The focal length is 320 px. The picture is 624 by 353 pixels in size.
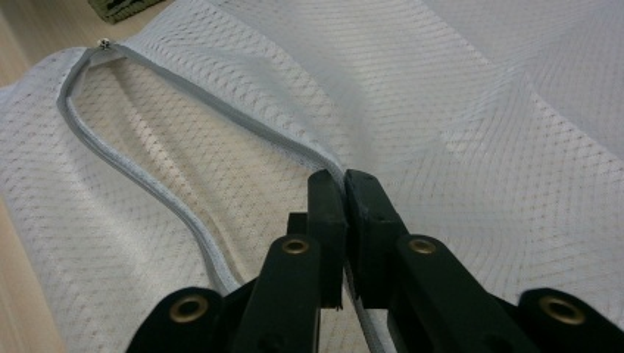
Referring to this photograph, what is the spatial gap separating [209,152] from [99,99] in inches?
3.38

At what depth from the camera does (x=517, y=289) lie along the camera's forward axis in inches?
6.71

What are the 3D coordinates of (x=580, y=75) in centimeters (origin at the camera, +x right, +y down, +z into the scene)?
(19.6, -7.3, 23.2)

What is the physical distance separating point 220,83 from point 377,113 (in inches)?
3.92

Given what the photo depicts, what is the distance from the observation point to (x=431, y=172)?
7.62 inches

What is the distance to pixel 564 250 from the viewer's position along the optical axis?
17.9cm

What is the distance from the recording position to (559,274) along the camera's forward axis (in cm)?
17.4

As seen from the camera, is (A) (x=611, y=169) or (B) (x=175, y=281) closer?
(B) (x=175, y=281)

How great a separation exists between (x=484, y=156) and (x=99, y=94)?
0.25 m

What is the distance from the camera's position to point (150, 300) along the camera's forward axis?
16.1 centimetres

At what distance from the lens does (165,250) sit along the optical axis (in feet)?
0.55

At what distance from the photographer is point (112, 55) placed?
0.678ft

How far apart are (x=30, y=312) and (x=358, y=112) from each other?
208 mm

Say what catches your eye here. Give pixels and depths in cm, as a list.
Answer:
- smooth grey zip [147, 183]: 18.2 cm

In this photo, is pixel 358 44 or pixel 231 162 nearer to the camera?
pixel 231 162

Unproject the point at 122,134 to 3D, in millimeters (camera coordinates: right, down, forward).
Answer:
(-115, -25, 195)

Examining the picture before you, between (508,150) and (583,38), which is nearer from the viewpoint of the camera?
(508,150)

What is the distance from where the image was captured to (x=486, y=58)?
235 millimetres
